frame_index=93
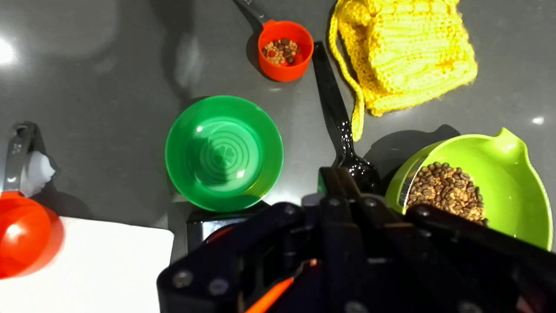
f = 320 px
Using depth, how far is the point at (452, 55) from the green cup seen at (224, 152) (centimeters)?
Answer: 31.2 cm
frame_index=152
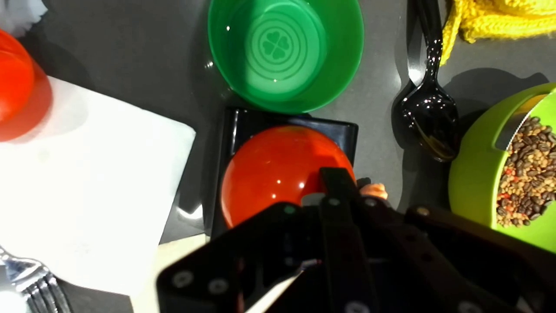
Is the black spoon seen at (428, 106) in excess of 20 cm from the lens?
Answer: Yes
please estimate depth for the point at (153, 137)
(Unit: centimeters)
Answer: 26.4 cm
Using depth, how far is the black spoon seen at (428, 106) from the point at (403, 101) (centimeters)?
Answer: 2.4 cm
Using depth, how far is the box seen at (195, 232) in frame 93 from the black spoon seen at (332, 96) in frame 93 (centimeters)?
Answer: 22.7 cm
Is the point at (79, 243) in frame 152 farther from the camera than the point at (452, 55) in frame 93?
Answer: No
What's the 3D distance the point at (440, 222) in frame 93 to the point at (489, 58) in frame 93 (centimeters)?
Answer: 46.5 cm
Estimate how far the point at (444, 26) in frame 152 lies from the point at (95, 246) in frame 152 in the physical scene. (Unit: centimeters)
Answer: 38.2 cm
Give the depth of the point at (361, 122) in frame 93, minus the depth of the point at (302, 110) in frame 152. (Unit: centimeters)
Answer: 15.1 cm
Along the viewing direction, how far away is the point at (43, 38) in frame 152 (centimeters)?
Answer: 23.9 cm
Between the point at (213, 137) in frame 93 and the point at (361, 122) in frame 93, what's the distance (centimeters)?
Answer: 18.5 cm
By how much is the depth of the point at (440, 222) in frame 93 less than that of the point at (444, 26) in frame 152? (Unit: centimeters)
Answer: 20.7 cm
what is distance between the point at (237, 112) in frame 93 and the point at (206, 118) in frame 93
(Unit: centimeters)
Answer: 3.6 cm
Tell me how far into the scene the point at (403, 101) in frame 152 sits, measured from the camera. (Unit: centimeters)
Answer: 30.8 cm
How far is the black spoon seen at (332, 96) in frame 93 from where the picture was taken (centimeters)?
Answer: 39.4 cm
